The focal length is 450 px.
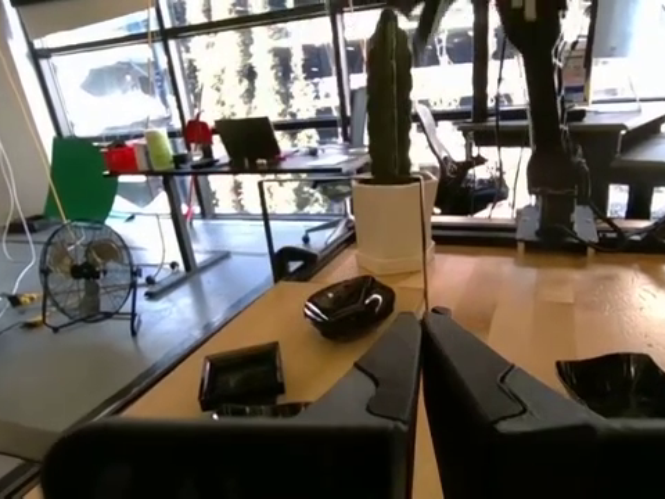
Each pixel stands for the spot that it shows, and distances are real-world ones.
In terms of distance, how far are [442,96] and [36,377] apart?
9.389ft

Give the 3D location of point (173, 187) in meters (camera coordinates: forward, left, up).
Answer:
(3.039, 1.022, 0.401)

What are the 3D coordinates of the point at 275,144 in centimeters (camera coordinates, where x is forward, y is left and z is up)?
(240.9, 29.5, 55.0)

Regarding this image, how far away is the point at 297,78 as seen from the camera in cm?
349.2

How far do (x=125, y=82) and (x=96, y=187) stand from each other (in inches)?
42.28

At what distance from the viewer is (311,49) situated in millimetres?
3382

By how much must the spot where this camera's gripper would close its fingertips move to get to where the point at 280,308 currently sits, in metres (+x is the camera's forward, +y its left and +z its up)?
(0.439, 0.082, -0.051)

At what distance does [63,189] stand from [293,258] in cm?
354.9

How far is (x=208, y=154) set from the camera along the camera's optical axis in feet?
9.15

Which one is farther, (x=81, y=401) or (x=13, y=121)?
(x=13, y=121)

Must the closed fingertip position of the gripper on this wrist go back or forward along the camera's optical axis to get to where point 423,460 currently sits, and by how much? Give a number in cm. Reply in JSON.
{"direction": "forward", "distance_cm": 23.3}

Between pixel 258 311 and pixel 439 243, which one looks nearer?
pixel 258 311

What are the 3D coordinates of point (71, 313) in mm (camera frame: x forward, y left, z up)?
(2600, 1422, -355)

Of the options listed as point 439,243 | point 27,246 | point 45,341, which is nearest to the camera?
point 439,243

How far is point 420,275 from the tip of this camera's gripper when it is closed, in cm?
58.2

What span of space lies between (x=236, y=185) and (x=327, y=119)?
1.00 m

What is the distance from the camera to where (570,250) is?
2.274 feet

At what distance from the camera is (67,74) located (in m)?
4.18

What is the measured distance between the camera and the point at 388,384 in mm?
66

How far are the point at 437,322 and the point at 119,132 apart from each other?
4.62m

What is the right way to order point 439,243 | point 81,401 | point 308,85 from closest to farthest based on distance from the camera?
point 439,243 < point 81,401 < point 308,85

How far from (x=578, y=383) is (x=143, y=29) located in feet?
13.99

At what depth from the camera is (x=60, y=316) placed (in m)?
2.79

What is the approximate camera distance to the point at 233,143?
99.04 inches

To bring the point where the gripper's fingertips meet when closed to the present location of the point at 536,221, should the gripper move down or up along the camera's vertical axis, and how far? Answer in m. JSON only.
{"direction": "up", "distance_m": 0.071}

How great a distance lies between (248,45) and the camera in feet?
11.62

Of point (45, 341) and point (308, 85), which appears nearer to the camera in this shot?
point (45, 341)
